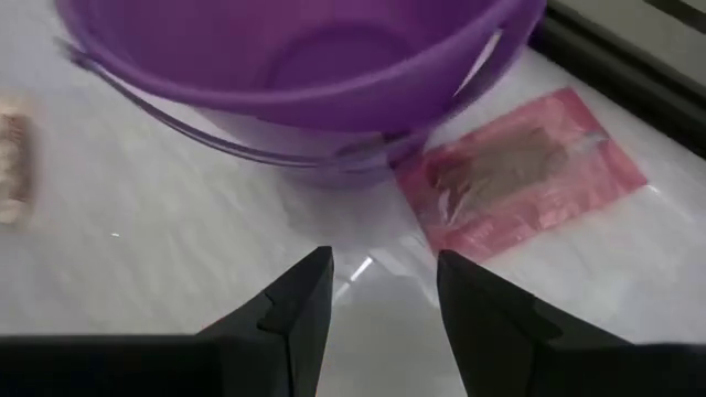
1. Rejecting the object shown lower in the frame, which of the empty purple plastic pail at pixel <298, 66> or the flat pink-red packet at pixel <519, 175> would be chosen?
the empty purple plastic pail
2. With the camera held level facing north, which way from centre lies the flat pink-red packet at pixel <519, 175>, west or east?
east
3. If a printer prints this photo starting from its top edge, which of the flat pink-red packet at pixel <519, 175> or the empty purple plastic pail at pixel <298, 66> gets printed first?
the empty purple plastic pail
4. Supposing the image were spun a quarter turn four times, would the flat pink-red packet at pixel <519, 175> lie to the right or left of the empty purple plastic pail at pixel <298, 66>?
right
